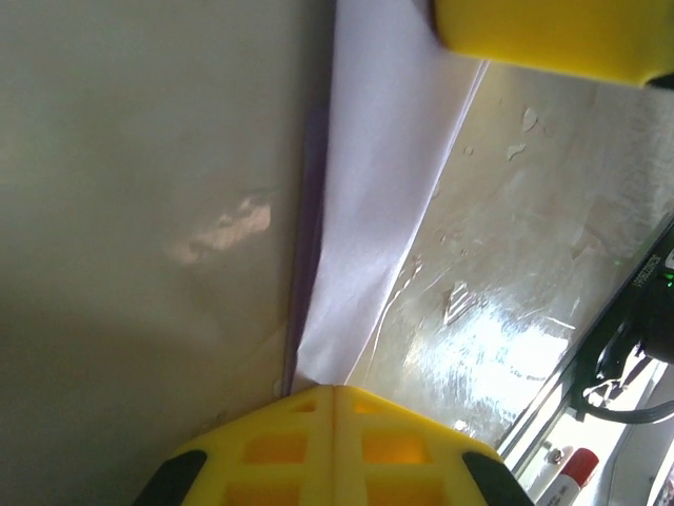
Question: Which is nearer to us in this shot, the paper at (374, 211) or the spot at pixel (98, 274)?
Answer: the spot at pixel (98, 274)

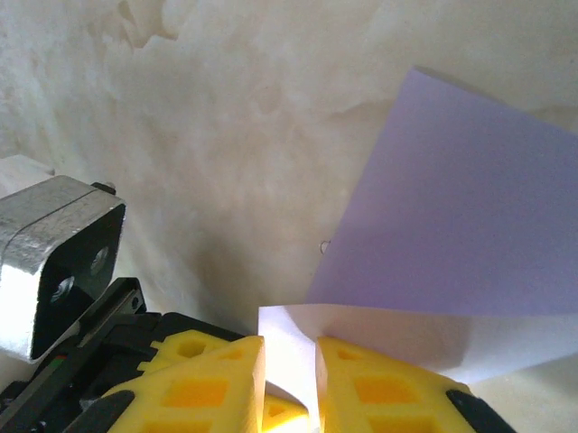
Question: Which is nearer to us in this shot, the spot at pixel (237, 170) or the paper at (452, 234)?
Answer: the paper at (452, 234)

